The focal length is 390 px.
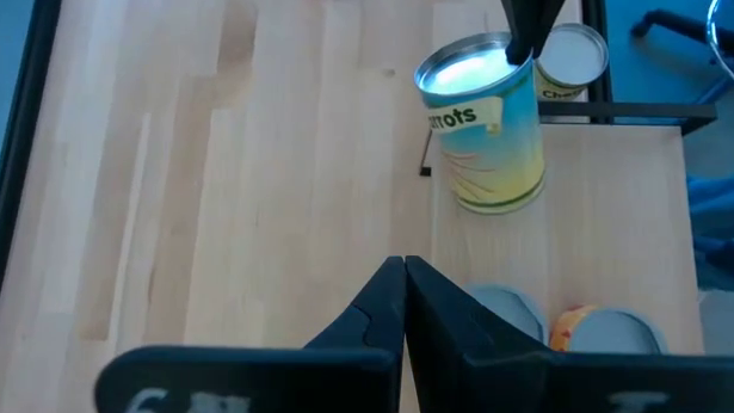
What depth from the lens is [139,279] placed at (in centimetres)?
46.4

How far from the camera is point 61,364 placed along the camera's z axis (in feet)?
1.474

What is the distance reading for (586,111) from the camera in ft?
0.933

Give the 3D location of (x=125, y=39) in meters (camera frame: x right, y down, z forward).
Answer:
(-0.333, -0.230, 0.526)

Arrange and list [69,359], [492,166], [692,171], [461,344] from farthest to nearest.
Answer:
[692,171], [69,359], [492,166], [461,344]

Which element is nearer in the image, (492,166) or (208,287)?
(492,166)

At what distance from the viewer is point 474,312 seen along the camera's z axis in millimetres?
71

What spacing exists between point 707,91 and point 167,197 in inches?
63.53

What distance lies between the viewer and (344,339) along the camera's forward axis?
2.42 inches

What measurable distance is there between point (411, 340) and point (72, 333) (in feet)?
1.737

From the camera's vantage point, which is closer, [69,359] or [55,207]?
[69,359]

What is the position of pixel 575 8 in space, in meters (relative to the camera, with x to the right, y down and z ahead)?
(0.273, -0.258, 0.502)

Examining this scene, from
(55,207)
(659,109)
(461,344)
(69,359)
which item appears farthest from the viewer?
(55,207)

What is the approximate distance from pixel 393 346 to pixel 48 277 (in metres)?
0.577

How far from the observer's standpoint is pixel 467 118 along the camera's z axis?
0.221m

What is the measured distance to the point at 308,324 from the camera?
44.4 centimetres

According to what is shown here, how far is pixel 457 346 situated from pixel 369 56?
49.2cm

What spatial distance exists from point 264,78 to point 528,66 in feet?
1.243

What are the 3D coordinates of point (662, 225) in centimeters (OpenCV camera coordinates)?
(22.9, 1.4, 29.7)

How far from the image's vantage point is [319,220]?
466mm

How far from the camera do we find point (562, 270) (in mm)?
296

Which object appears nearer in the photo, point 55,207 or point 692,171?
point 55,207

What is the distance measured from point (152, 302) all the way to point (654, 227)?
0.516 m
